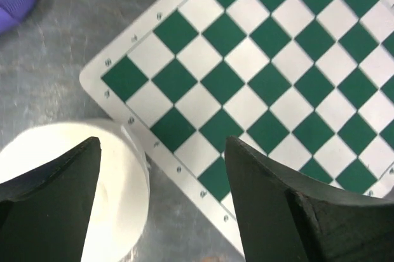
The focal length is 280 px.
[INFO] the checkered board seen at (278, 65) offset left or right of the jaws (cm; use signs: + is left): -12.7
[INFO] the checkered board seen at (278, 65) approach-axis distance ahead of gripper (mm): 150
